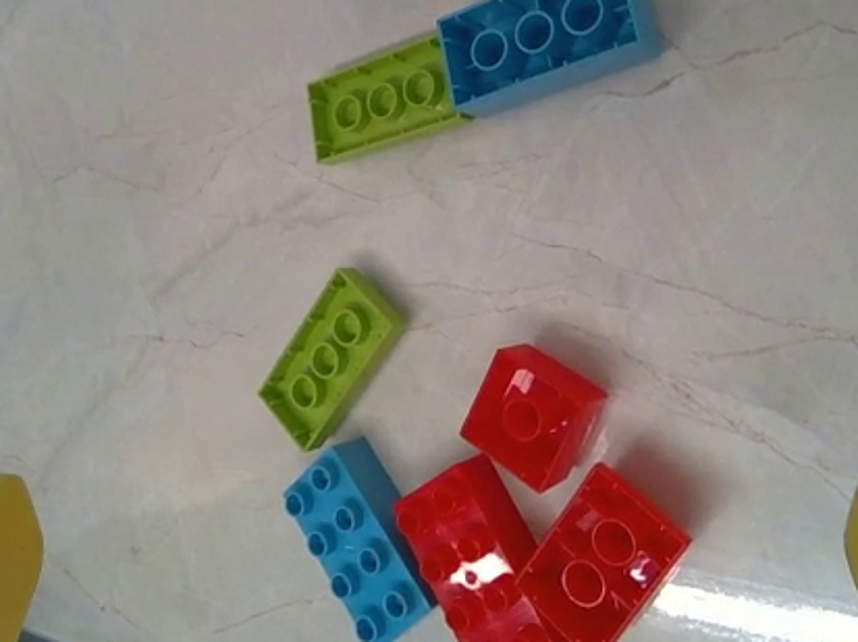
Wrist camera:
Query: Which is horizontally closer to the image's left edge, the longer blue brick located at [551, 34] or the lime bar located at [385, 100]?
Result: The lime bar
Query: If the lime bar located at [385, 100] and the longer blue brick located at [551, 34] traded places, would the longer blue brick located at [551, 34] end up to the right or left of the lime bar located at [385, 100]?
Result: Left
